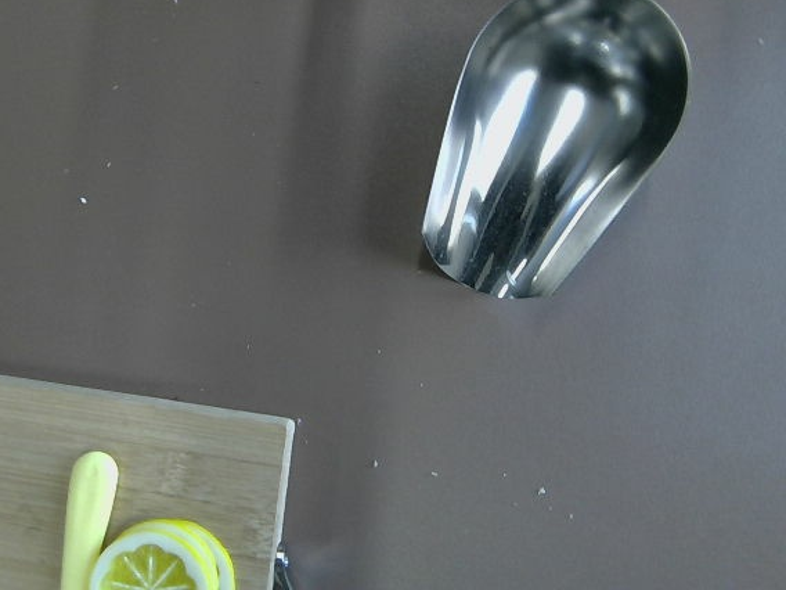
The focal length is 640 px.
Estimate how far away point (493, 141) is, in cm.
29.7
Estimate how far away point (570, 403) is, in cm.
31.1
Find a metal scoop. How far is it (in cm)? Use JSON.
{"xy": [572, 94], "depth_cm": 29.8}
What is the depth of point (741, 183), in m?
0.31
